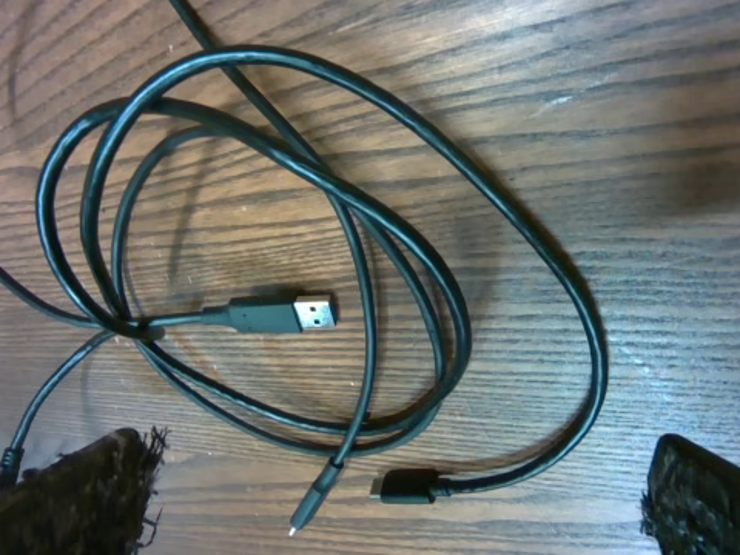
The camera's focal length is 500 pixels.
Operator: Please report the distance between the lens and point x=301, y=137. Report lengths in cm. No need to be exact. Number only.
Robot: 16
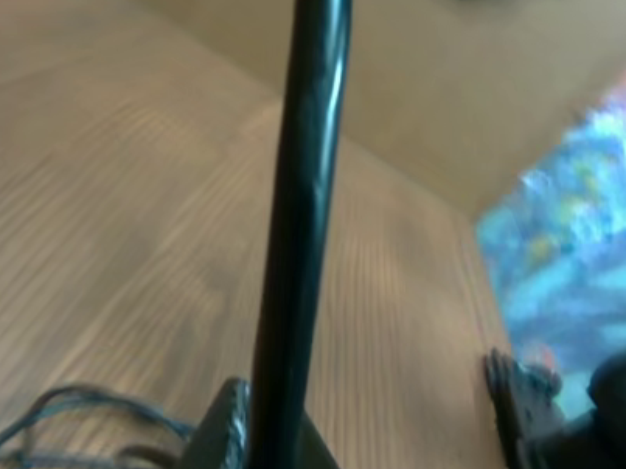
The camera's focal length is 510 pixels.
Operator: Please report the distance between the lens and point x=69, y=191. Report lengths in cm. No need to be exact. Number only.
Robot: 40
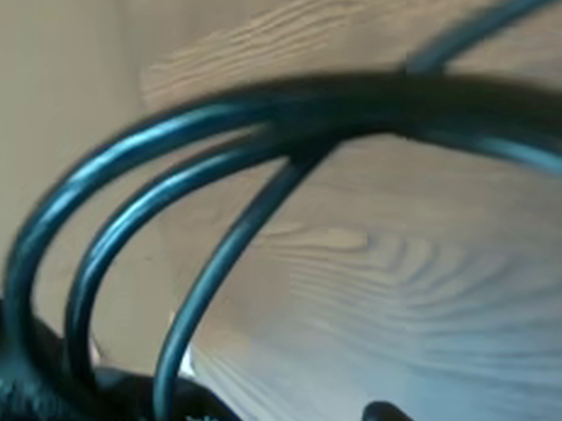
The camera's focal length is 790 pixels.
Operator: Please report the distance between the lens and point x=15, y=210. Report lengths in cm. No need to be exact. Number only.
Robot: 88
